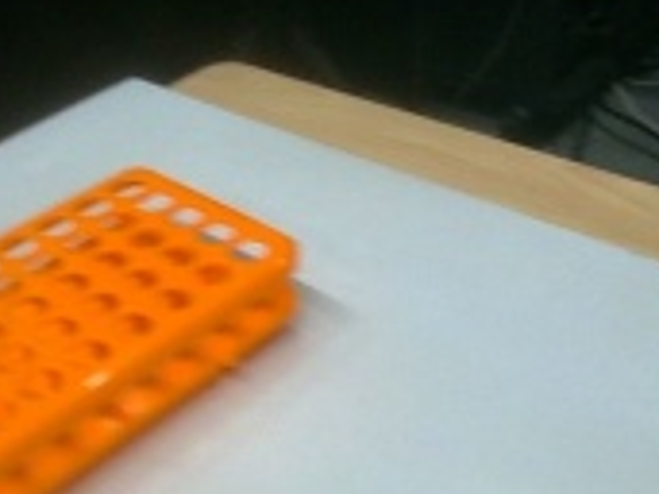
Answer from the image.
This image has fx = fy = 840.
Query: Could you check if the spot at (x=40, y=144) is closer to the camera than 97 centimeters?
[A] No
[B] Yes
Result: B
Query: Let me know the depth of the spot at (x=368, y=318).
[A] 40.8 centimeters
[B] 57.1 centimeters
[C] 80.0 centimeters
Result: A
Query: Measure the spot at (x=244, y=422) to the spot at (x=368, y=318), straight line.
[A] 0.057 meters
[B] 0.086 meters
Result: B
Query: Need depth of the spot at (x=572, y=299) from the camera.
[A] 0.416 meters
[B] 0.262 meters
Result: A
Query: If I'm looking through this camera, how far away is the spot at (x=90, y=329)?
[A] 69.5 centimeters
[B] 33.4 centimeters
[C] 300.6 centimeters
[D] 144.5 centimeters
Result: B
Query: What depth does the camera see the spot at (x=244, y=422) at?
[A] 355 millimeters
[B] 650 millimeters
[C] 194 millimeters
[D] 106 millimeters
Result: A
